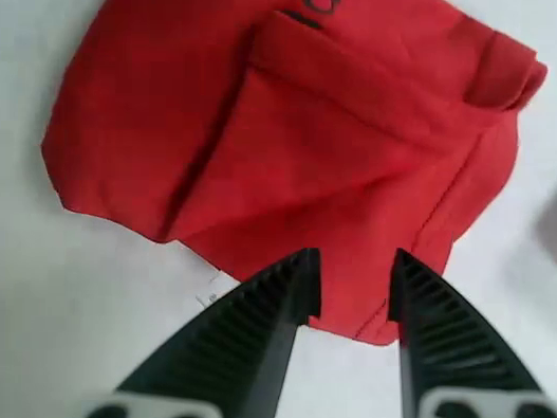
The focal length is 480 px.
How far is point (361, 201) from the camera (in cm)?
18.5
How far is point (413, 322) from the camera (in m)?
0.101
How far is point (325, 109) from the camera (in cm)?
18.0
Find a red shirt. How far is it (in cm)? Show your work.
Pixel: (282, 134)
Opposite edges: (94, 20), (485, 208)
Size in pixels = √((485 - 94)² + (208 - 20)²) = 434 px
Physical size ≈ 17.3 cm
Depth = focal length × physical size / size in pixels = 480 × 17.3 / 434 = 19.1 cm
